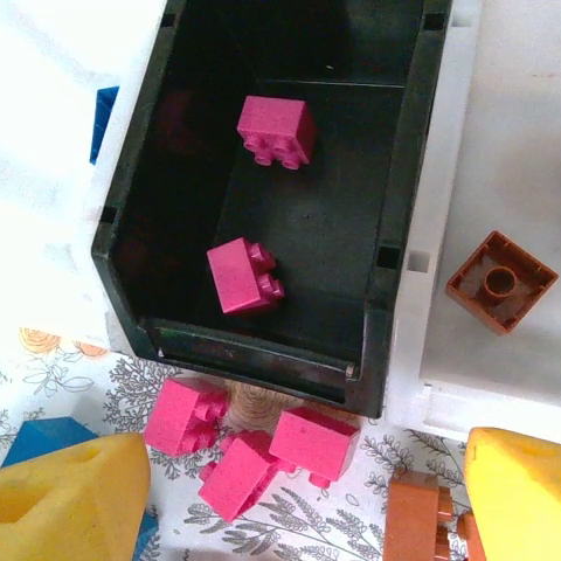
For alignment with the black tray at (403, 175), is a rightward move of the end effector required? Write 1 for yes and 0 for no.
1

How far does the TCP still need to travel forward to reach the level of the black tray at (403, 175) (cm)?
8.6 centimeters.

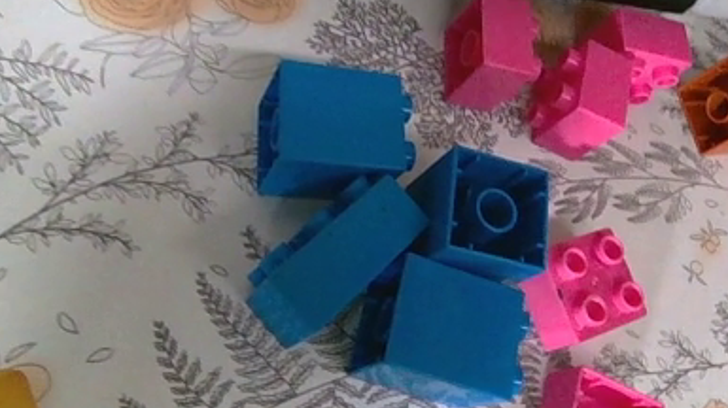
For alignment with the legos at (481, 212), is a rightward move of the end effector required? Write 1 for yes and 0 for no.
1

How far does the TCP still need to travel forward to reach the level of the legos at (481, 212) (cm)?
11.8 centimeters.

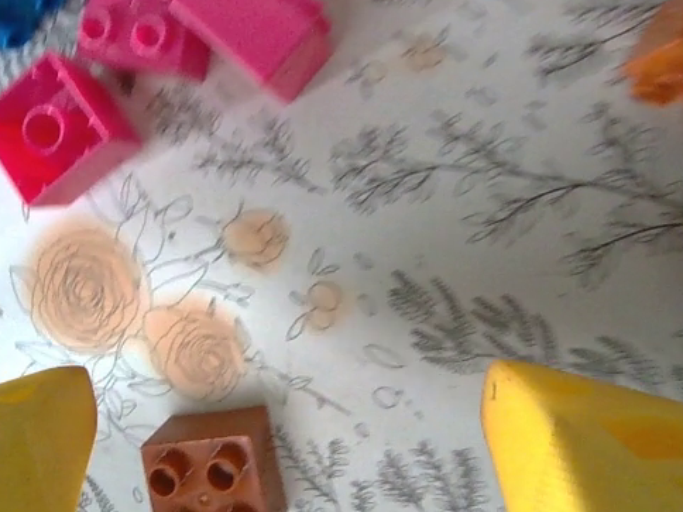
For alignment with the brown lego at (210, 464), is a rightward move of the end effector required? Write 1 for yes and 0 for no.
0

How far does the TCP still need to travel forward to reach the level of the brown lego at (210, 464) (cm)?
2.8 centimeters.

